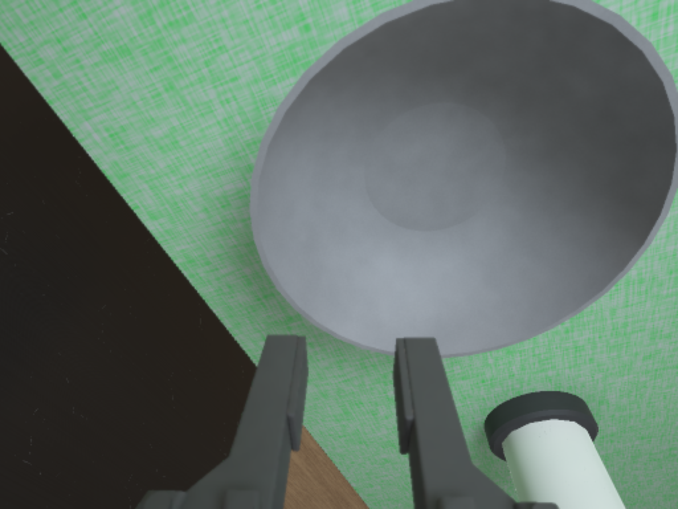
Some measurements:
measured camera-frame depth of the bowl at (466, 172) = 21.6 centimeters.
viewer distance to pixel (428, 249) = 24.4 centimeters.
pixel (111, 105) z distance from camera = 20.0 centimeters.
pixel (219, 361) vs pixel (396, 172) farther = Pixel (219, 361).
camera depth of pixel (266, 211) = 18.0 centimeters.
